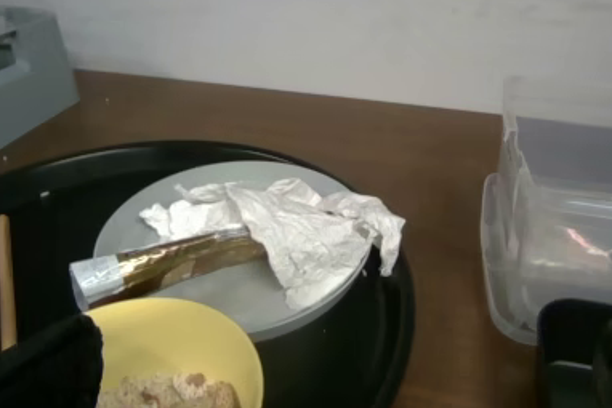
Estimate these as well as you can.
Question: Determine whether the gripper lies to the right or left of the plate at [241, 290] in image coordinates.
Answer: right

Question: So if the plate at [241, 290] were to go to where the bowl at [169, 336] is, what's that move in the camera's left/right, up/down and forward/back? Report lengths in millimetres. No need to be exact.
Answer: 21 to the left; 3 down; 77 back

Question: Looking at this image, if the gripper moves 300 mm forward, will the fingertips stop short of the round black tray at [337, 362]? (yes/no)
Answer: No

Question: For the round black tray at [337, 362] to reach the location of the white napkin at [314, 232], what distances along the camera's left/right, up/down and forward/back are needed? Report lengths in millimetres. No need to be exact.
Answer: 14 to the left; 68 up; 31 forward

